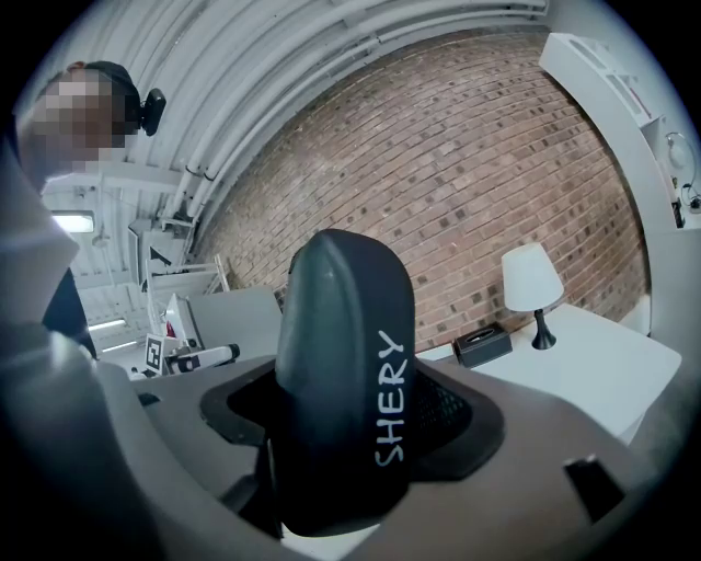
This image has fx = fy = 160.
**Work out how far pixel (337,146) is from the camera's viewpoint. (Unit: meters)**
Approximately 0.804 meters.

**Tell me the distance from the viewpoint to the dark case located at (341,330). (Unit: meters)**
I'd estimate 0.067 meters.

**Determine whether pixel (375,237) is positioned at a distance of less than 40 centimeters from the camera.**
no

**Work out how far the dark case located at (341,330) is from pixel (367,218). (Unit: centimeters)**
About 78.8 centimeters, straight-line.

